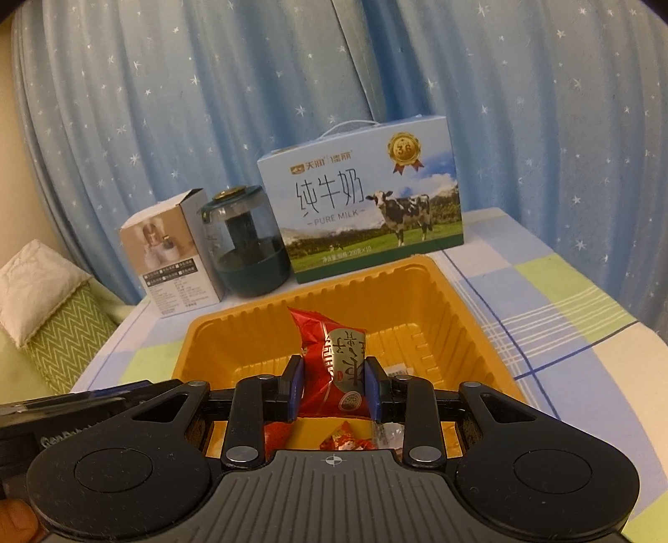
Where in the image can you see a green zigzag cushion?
(54, 334)

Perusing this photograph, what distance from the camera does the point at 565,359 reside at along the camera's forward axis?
0.768 feet

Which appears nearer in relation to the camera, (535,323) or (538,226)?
(535,323)

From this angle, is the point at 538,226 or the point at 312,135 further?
the point at 312,135

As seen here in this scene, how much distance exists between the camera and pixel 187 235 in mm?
450

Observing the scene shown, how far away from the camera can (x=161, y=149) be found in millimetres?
742

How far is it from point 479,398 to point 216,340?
1.004 feet

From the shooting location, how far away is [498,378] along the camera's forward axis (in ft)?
0.593

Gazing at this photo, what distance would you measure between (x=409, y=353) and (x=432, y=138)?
294 mm

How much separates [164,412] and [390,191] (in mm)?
411

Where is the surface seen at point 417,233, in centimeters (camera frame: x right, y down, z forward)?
(12.5, -8.5, 45.5)

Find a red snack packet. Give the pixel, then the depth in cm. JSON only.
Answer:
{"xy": [334, 359], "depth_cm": 13.1}

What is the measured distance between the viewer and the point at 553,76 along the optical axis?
1.295 ft

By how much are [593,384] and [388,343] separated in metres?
0.217

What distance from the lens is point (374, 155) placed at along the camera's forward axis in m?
0.398

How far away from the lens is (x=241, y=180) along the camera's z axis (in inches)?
29.36

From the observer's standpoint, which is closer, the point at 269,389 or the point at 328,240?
the point at 269,389

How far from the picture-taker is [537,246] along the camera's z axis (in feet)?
1.321

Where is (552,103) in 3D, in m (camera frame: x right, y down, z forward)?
(0.443, -0.377, 0.431)
